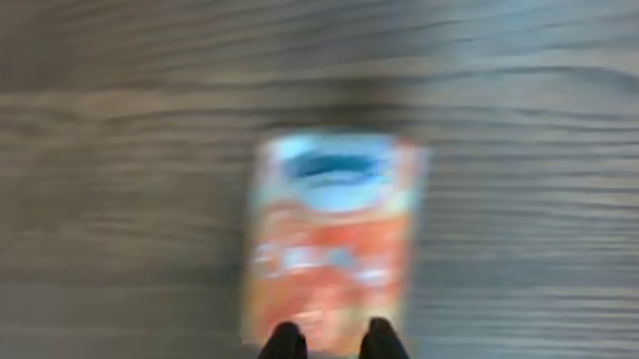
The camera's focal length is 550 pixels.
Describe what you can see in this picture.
A blurry view shows a small rectangular orange packet with a pale blue and white top lying on a brownish-grey wood-grain surface, with two dark gripper tips at the bottom edge.
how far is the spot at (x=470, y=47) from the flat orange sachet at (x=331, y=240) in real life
Around 9 centimeters
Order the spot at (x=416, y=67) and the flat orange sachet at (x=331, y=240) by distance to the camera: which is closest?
The flat orange sachet at (x=331, y=240)
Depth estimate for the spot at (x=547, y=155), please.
Around 19 centimeters
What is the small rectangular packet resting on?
A wood-grain surface
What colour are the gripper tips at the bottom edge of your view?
Black
